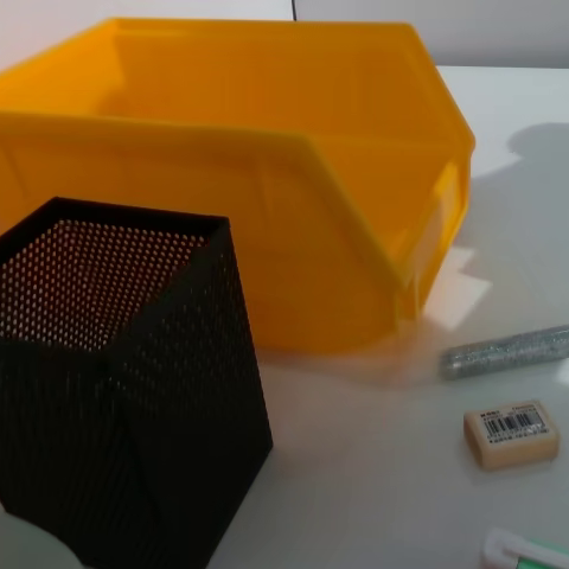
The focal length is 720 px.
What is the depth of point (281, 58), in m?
0.395
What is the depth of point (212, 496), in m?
0.255
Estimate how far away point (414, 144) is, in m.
0.395
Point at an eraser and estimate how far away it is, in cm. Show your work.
Position in the image: (510, 435)
Endpoints: (469, 442), (555, 427)
Size in the image = sqrt((555 - 469)^2 + (442 - 427)^2) = 87 px
Physical size ≈ 3.4 cm
Depth = focal length * physical size / size in the image = 720 * 3.4 / 87 = 28.1 cm
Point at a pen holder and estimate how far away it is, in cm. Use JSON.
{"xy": [128, 439], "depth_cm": 20.5}
